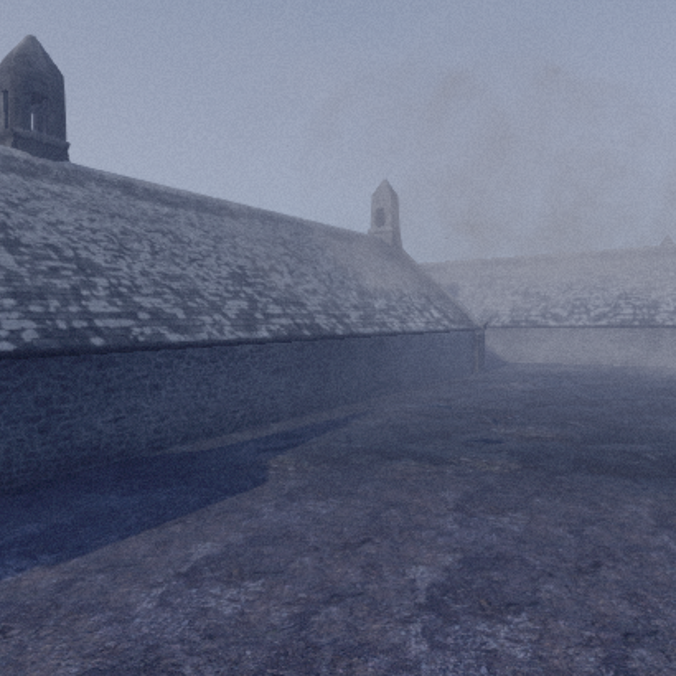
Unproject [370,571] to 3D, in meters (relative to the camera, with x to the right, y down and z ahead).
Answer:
(0.46, 3.19, 7.25)

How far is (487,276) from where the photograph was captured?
47.1m

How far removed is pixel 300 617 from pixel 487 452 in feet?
27.6

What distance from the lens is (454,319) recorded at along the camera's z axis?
3176 centimetres

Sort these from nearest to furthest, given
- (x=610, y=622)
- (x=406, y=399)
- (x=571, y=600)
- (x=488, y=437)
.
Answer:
(x=610, y=622) < (x=571, y=600) < (x=488, y=437) < (x=406, y=399)

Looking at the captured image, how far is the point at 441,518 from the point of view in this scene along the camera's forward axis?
9064mm

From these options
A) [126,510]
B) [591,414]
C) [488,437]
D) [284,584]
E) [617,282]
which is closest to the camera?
[284,584]

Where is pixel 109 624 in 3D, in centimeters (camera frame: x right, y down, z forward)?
(-258, 327, 623)

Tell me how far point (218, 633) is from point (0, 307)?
31.3 feet

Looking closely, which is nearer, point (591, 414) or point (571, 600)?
point (571, 600)

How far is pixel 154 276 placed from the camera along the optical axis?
1671cm

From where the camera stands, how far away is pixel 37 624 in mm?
6302

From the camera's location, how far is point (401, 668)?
17.1 feet

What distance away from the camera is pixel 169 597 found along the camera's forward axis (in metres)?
6.77

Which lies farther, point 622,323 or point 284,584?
point 622,323

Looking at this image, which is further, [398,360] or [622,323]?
[622,323]

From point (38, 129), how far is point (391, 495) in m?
17.7

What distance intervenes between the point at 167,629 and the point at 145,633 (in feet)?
0.73

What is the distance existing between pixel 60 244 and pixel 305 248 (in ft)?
42.3

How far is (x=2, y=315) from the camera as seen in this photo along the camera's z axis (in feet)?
39.2

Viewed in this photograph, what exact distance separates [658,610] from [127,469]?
11.0 meters

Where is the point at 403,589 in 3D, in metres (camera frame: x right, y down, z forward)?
(0.85, 3.20, 6.74)

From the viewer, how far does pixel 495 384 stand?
27102 millimetres
